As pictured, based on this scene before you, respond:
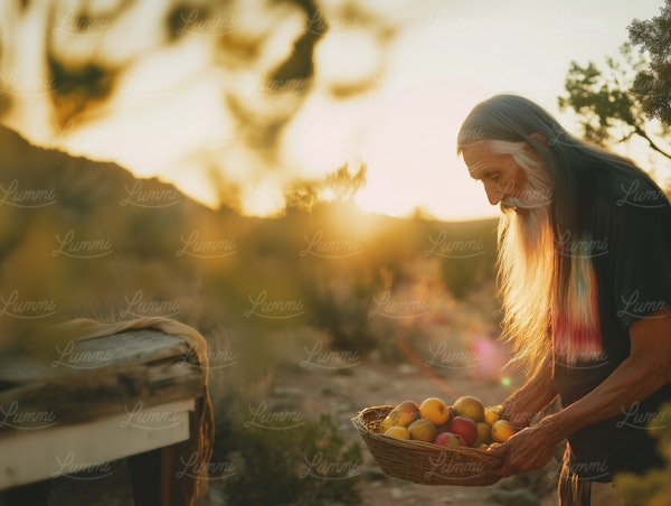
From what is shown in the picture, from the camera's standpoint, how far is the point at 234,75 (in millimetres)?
6855

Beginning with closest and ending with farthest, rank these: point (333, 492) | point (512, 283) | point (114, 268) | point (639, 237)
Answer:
point (639, 237)
point (512, 283)
point (333, 492)
point (114, 268)

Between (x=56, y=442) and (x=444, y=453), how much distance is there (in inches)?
55.0

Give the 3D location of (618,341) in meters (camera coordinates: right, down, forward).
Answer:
(0.84, 0.26, 1.97)

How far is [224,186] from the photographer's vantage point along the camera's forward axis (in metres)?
7.96

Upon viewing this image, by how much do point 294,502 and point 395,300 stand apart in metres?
5.48

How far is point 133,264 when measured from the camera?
8062 millimetres

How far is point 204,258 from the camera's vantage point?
9250mm

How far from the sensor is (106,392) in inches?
101

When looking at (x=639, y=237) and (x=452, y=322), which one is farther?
(x=452, y=322)

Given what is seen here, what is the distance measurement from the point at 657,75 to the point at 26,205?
3.72 metres

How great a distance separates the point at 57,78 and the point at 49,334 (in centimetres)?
326

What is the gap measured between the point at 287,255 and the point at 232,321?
167 inches

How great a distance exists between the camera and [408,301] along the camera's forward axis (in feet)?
33.0

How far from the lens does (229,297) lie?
823cm

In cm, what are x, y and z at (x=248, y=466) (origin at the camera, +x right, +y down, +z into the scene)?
(-60, 146, 457)

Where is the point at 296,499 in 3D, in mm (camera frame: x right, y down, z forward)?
(-265, 1694, 4562)

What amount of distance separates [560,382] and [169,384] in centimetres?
157

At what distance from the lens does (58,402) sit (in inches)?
94.8

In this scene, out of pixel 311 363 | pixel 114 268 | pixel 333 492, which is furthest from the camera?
pixel 311 363

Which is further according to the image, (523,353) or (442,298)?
(442,298)

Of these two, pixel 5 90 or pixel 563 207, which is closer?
pixel 563 207

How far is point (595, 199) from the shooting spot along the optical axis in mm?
1939
